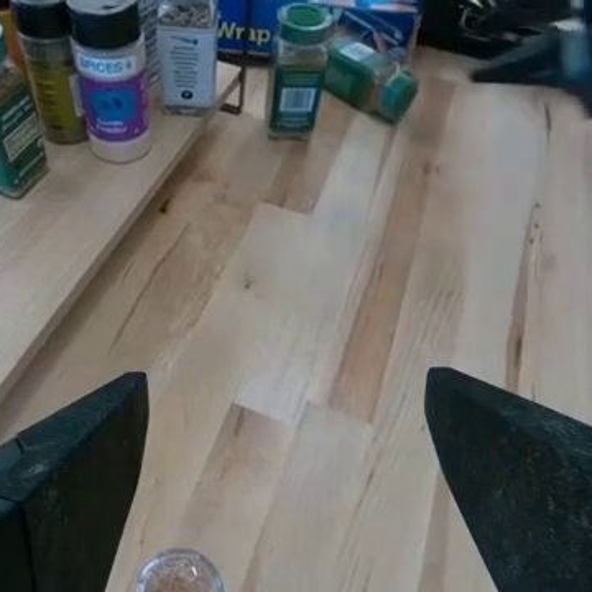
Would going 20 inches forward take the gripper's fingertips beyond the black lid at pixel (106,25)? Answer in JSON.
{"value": true}

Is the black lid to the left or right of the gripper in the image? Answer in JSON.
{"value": "left"}

